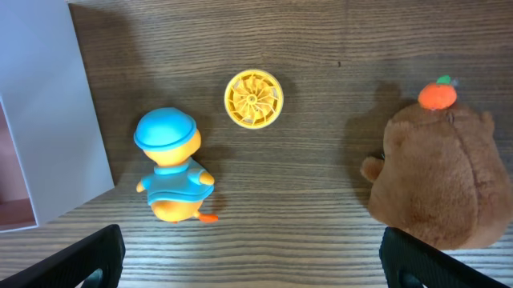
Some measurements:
**If the brown plush toy at (441, 194) and the yellow disc at (253, 94) are sorted by x with reverse=True, which ends up last, the yellow disc at (253, 94) or the brown plush toy at (441, 194)?
A: the yellow disc B: the brown plush toy**
A

**The gripper is over the blue hat at (166, 126) and must go to the yellow disc at (253, 94). Which way across the image should it move, right or left?
A: left B: right**
B

**To check whether a tray fits between them, you run a ruler from the brown plush toy at (441, 194) toward the blue hat at (166, 126). Which way in the picture does it point, left or right?
A: left B: right**
A

**After turning the picture upside down, would the yellow disc at (253, 94) end up nearer the top edge than the brown plush toy at (441, 194)?
A: yes B: no**
B

